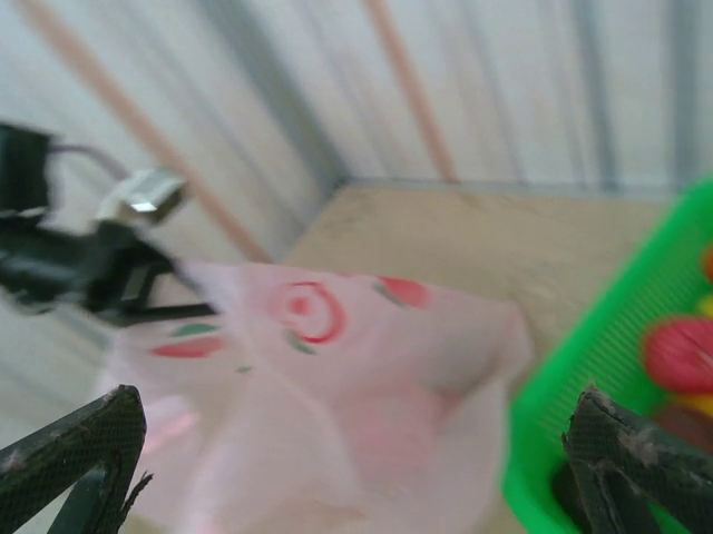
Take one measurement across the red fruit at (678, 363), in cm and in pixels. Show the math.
Real size ≈ 5.8 cm
Opposite edges: (678, 318), (678, 392)
Apparent size = 392 − 318 = 74 px
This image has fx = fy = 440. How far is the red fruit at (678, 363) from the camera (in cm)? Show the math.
Depth = focal length × real size / apparent size = 440 × 5.8 / 74 = 34.5 cm
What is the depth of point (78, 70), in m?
0.651
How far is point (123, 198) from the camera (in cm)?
34.2
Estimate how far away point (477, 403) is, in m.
0.340
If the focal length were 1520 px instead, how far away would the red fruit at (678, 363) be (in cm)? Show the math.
Depth = focal length × real size / apparent size = 1520 × 5.8 / 74 = 119.1 cm
